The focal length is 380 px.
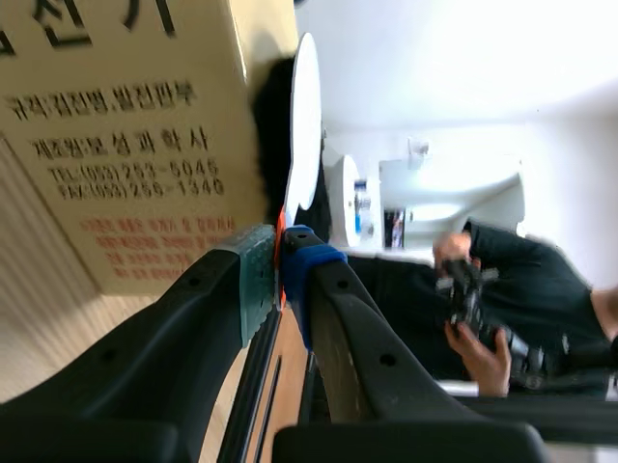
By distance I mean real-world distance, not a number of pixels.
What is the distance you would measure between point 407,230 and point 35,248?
108.88 inches

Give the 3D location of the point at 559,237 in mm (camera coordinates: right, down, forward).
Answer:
(1469, 52, 2243)

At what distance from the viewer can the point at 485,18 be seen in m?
1.415

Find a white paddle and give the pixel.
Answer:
(304, 125)

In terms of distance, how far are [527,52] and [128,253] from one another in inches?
75.60

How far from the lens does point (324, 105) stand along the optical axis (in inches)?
85.28

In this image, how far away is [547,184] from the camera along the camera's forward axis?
2275mm

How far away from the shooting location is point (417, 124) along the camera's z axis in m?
2.407

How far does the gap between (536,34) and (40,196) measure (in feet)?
6.038

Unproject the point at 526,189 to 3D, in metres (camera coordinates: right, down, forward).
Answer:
(1.302, -0.244, 2.302)

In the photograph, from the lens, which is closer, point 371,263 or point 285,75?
point 285,75

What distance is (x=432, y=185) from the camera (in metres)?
2.633

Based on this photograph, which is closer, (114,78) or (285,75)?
(114,78)

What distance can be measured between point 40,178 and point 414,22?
1.593 m

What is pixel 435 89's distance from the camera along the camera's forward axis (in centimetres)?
195.7

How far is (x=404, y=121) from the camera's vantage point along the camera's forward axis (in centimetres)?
234.5

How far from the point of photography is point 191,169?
0.456 feet
